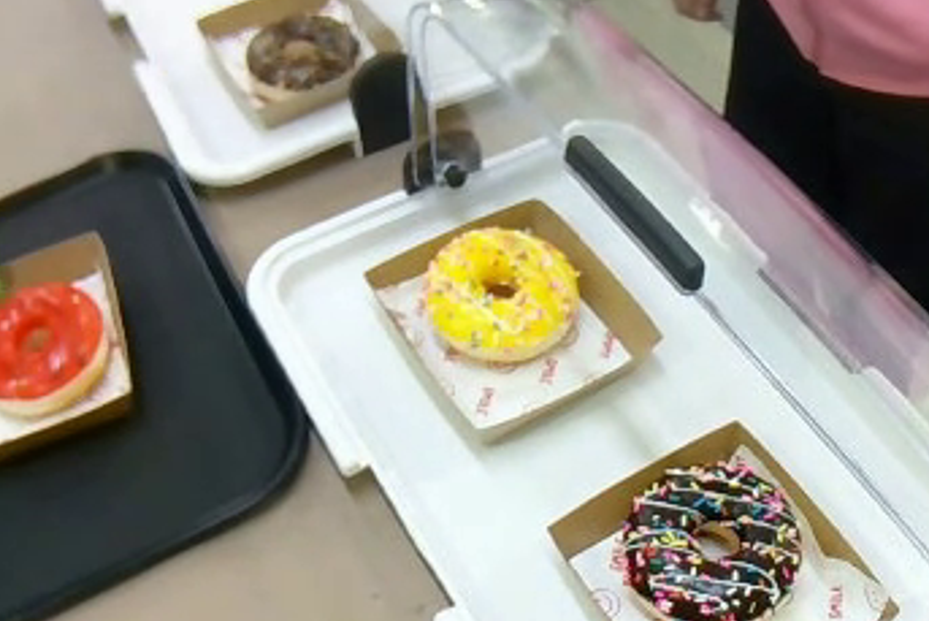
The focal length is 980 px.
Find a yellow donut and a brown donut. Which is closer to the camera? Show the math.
Yellow donut: at (499, 286), depth ≈ 60.3 cm
Brown donut: at (304, 52), depth ≈ 73.4 cm
Comparison: 60.3 < 73.4
Closer to the camera: yellow donut
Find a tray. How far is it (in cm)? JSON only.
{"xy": [12, 543], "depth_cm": 51.0}
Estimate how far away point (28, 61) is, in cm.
77.3
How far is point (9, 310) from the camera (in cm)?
55.7
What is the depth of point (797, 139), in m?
0.943
